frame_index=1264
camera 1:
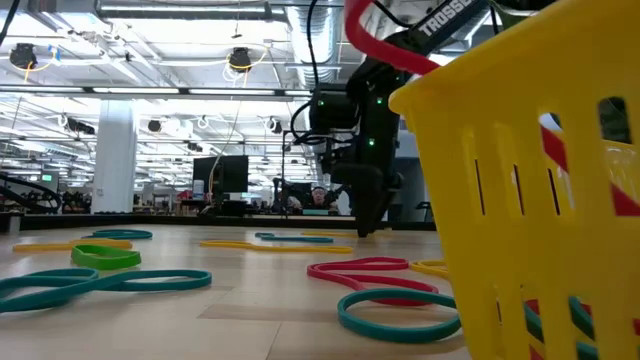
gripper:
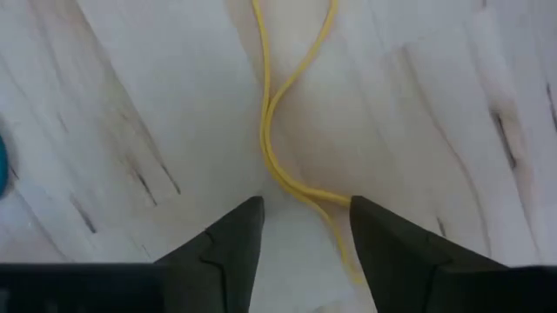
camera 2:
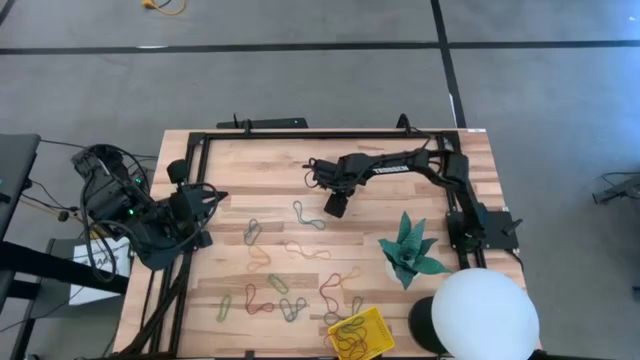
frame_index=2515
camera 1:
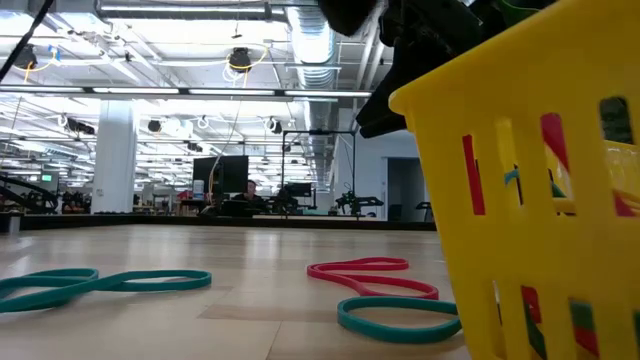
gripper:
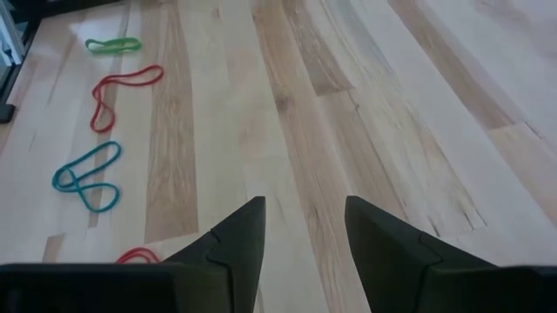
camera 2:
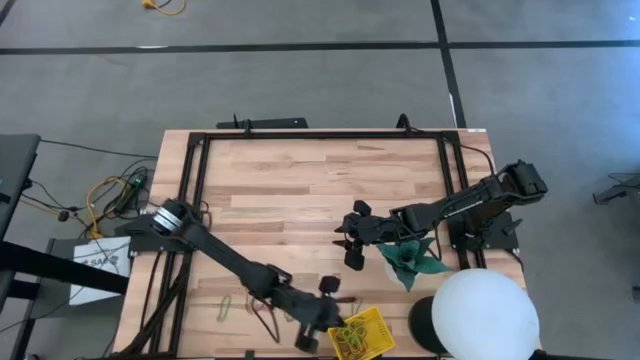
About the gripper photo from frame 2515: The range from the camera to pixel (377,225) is 0.079 metres.
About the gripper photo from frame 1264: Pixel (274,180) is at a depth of 0.106 metres.
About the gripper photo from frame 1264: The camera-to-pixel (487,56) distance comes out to 0.102 metres.
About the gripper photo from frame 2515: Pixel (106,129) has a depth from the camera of 0.302 metres.
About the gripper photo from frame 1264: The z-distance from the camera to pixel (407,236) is 0.072 metres.
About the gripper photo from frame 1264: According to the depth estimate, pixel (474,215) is 0.115 metres from the camera.
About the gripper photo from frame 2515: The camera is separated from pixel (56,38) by 0.404 metres.
